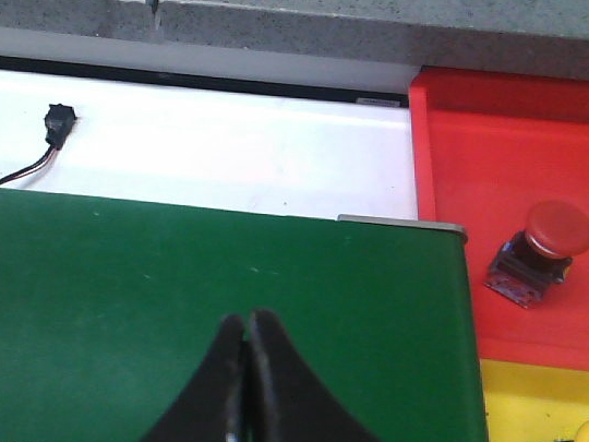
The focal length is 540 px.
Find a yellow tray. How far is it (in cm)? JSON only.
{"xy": [536, 404], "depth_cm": 34.0}
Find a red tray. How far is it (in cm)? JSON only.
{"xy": [504, 142], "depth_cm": 46.3}
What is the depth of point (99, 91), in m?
0.494
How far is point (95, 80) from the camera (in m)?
0.503
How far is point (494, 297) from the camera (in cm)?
38.0
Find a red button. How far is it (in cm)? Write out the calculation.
Pixel: (557, 231)
Edges: (559, 201), (559, 258)
Size in pixels = 258 - 201 = 57 px
Physical size ≈ 3.6 cm
Depth = focal length * physical size / size in pixels = 540 * 3.6 / 57 = 34.1 cm
